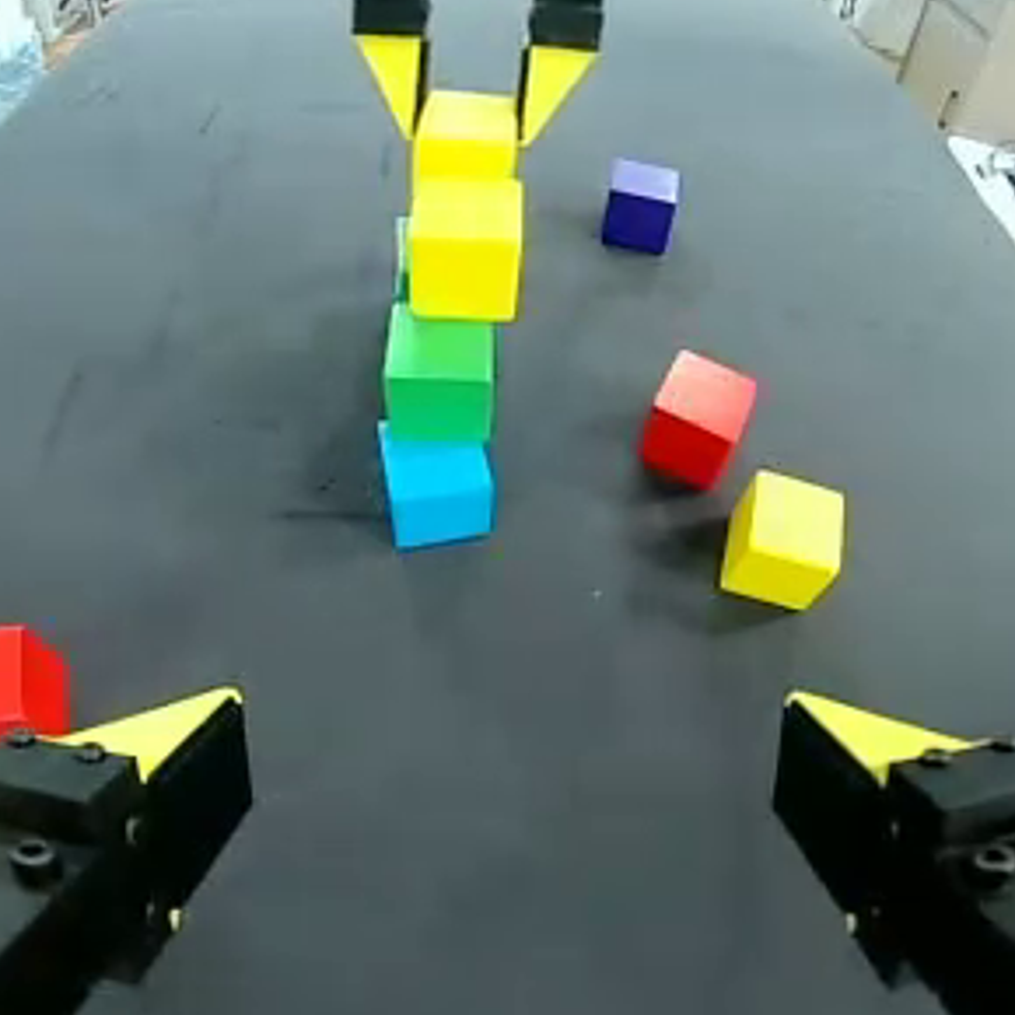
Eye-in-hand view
<question>Were the green cube at x=432, y=358 and the yellow cube at x=792, y=526 swapped, would the camera then see the green cube at x=432, y=358 to the right or left of the yellow cube at x=792, y=526?</question>
<answer>Right</answer>
<question>Suppose the red cube at x=698, y=418 gets nudged to the left in the picture; would it end up more centred?</question>
<answer>Yes</answer>
<question>To shove the red cube at x=698, y=418 toward the middle of the image, which side of it do you press on, left or right?</question>
<answer>Right</answer>
<question>Which way, left or right in the camera's view, would the green cube at x=432, y=358 move if kicked on the side turned toward the yellow cube at x=792, y=526?</question>
<answer>Left</answer>
